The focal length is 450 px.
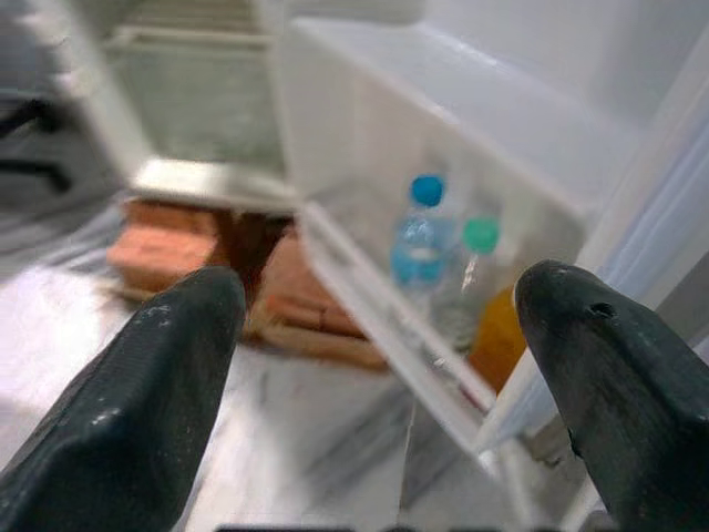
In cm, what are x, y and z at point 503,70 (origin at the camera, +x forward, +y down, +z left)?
(30.3, -13.3, -9.9)

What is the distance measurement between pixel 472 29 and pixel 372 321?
1.049ft

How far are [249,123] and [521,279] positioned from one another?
0.761m

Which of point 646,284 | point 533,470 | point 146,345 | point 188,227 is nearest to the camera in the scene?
point 146,345

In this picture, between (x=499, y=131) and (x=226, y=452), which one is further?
(x=226, y=452)

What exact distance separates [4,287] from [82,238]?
7.20 inches

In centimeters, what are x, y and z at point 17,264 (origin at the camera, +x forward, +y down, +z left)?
(101.8, -0.4, 77.4)

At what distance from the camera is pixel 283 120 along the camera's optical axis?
1.533 feet

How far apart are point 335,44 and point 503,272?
23.3 cm

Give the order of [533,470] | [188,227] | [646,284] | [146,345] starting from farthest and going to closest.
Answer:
1. [188,227]
2. [533,470]
3. [646,284]
4. [146,345]

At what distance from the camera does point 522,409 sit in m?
0.365

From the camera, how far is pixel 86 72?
670 millimetres

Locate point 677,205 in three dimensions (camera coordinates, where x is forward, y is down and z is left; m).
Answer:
(0.195, -0.026, -0.140)

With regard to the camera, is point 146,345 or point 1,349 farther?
point 1,349

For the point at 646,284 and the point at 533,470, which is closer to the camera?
the point at 646,284

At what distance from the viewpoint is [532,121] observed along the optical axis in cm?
27.2

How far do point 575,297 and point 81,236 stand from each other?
3.957ft

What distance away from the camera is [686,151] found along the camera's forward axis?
16.2 centimetres

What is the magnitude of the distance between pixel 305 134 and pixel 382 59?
0.166m

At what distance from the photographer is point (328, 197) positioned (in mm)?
539

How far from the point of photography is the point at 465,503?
0.701m

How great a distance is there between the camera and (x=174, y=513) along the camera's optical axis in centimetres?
7.0

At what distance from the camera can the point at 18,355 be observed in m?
0.879
